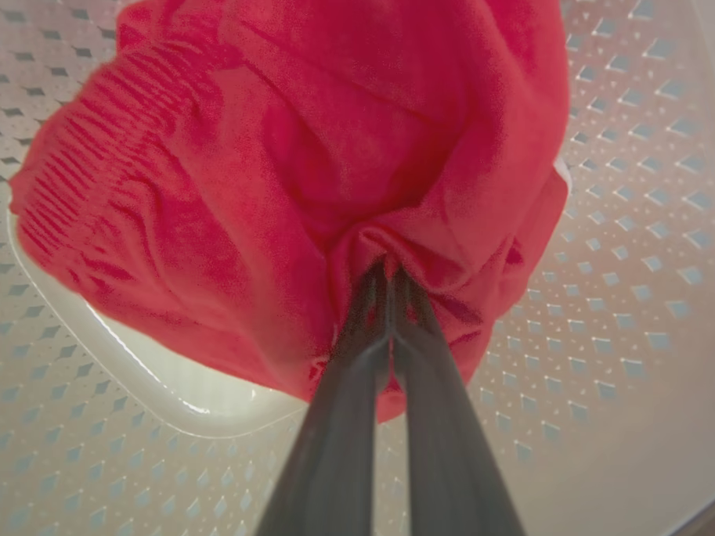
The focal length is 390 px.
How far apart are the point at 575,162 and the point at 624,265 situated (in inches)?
2.14

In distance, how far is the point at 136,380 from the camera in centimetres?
22.2

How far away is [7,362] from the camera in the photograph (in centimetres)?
17.2

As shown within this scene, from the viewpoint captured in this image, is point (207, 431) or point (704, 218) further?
point (207, 431)

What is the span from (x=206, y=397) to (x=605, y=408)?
0.207 metres

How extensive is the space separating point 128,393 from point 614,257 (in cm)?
24.8

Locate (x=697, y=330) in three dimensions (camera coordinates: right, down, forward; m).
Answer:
(0.120, 0.023, 0.124)

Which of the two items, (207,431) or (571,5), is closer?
(571,5)

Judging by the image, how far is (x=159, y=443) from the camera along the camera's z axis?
0.688ft

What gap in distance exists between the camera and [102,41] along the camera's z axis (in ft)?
0.509

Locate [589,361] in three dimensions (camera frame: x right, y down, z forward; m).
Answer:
(0.095, 0.039, 0.152)

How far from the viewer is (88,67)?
6.50 inches

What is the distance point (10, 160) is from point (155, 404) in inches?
5.34

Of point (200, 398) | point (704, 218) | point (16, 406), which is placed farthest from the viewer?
point (200, 398)

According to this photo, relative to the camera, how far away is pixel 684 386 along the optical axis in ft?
0.391

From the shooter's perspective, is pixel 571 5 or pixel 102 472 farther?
pixel 102 472

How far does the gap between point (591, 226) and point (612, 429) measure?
9.3 centimetres

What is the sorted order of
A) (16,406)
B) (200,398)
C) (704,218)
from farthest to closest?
(200,398) → (16,406) → (704,218)

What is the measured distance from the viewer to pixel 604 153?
156mm

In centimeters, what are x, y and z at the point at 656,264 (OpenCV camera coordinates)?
(12.0, -0.1, 14.3)

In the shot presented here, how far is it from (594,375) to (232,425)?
0.627 ft

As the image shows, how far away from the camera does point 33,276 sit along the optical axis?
0.194 meters

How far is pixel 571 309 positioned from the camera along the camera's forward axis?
0.563ft
